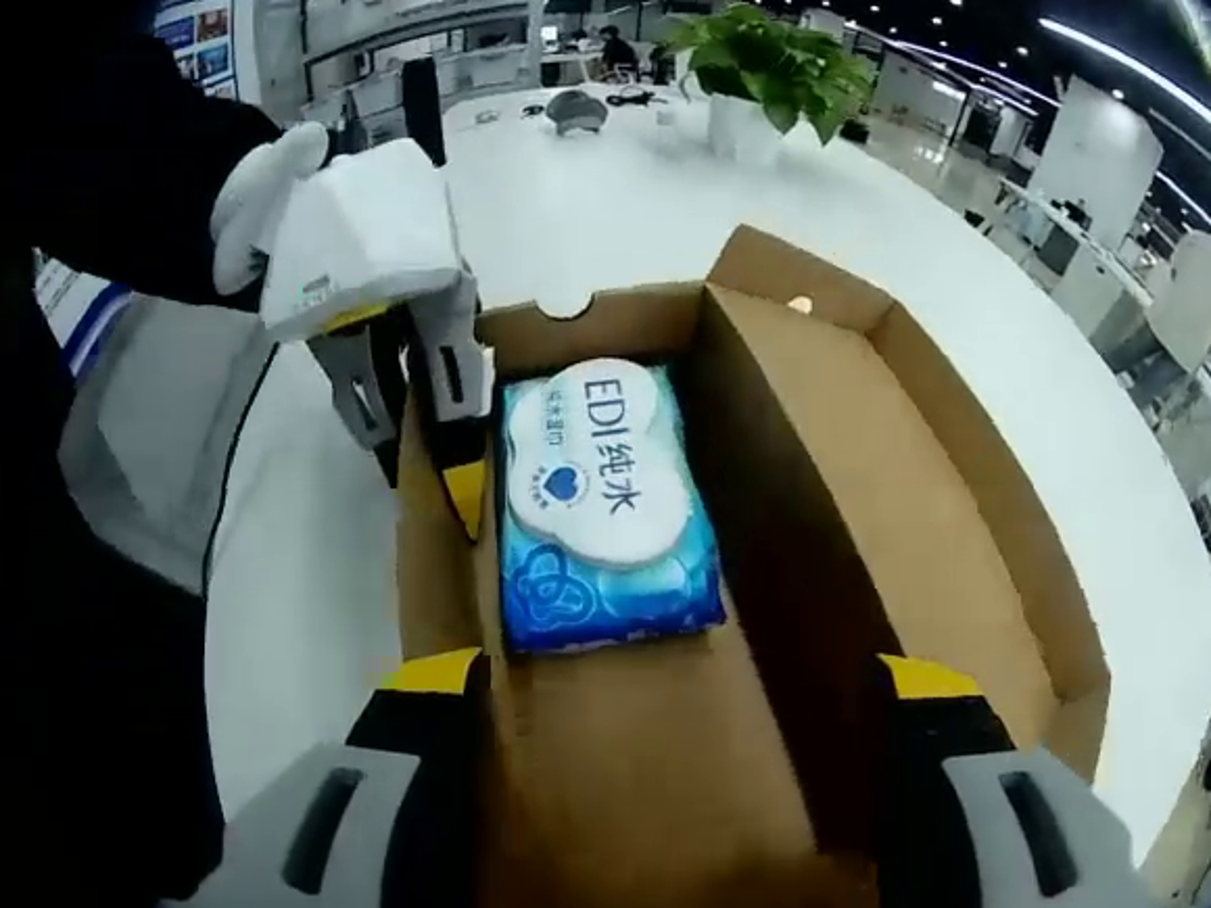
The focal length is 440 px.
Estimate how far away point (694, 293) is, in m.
0.218
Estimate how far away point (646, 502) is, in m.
0.174
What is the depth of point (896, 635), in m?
0.123
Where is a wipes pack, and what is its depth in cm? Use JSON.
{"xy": [606, 543], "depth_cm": 16.3}
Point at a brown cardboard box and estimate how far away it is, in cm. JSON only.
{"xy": [681, 794], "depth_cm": 16.0}
